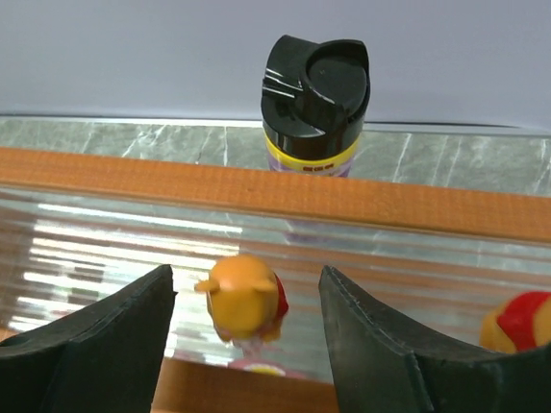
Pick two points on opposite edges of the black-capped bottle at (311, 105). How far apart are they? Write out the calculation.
Physical size ≈ 6.3 cm
Opposite edges: (260, 102), (366, 109)
Apparent size = √((366 − 260)² + (109 − 102)²) = 106 px
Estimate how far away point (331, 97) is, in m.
0.196
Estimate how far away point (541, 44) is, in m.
0.359
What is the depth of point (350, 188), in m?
0.163
